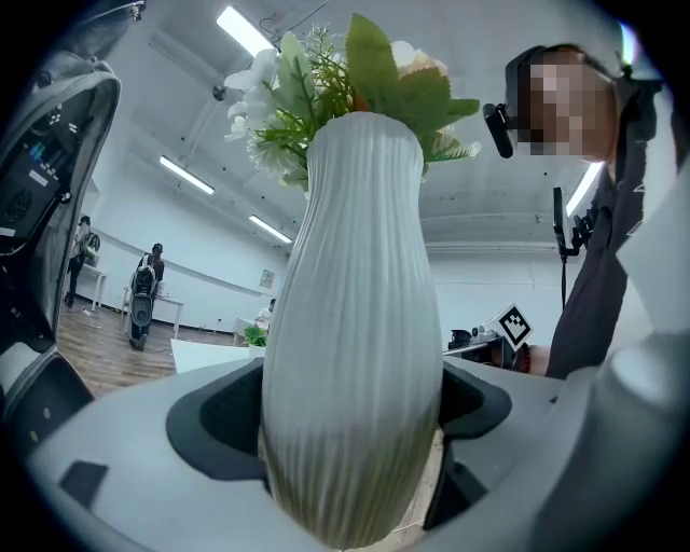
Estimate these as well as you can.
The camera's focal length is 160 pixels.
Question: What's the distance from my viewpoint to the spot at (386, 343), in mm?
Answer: 70mm

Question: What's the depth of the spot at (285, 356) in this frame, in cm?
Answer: 7.2cm

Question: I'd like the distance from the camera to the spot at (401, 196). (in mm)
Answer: 95mm

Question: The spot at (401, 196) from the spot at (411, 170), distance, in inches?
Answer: 1.1in

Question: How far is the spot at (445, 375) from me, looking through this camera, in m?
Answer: 0.077m

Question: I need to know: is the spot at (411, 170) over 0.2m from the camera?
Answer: no

